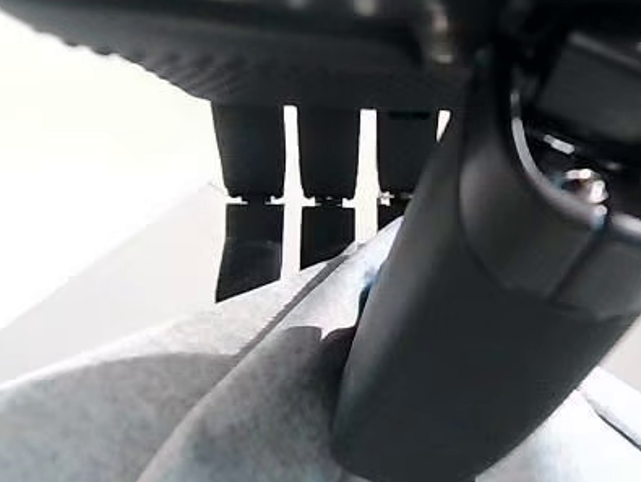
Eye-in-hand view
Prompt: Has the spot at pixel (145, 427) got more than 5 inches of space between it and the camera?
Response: No

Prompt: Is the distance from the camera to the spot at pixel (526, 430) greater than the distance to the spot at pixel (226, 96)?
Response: No

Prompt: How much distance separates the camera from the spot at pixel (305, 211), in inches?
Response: 6.3 inches

